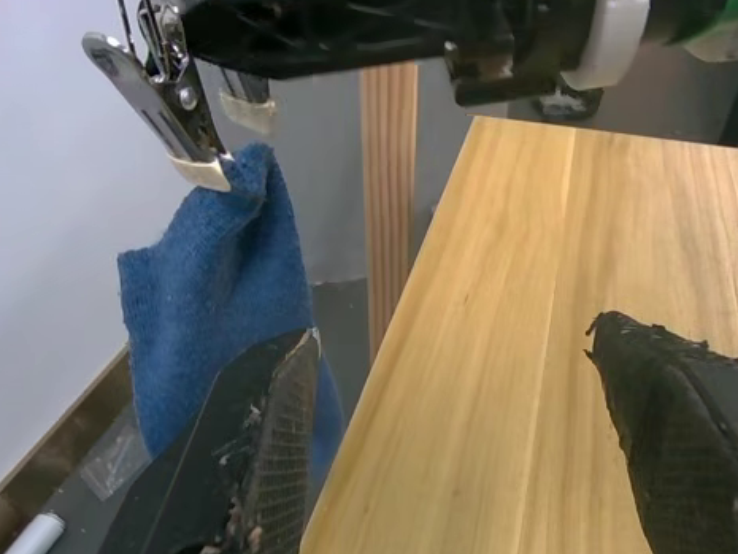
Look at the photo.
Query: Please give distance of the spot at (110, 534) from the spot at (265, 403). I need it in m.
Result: About 0.020 metres
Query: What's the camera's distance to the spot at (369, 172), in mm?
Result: About 532 millimetres
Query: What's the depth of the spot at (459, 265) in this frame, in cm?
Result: About 42.2 centimetres
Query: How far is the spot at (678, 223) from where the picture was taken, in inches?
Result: About 17.7 inches
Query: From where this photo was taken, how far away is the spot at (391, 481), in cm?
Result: About 29.7 centimetres
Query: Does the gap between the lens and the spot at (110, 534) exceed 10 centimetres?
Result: No
